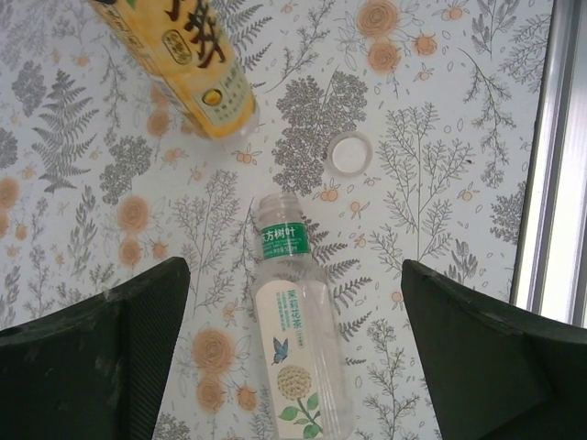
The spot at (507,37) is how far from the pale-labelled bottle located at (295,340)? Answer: The direct distance between the pale-labelled bottle located at (295,340) and the spot at (507,37) works out to 12.6 in.
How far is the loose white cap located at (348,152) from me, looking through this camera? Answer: The depth of the loose white cap located at (348,152) is 13.4 in.
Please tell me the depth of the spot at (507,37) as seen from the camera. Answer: The distance between the lens and the spot at (507,37) is 12.4 in.
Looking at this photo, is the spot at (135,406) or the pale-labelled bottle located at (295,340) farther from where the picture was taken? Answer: Out of the spot at (135,406) and the pale-labelled bottle located at (295,340), the one further from the camera is the pale-labelled bottle located at (295,340).
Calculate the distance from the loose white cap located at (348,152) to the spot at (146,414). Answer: Going straight from the loose white cap located at (348,152) to the spot at (146,414) covers 11.1 in.
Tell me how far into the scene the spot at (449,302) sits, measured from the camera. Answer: The distance from the camera to the spot at (449,302) is 3.9 in.
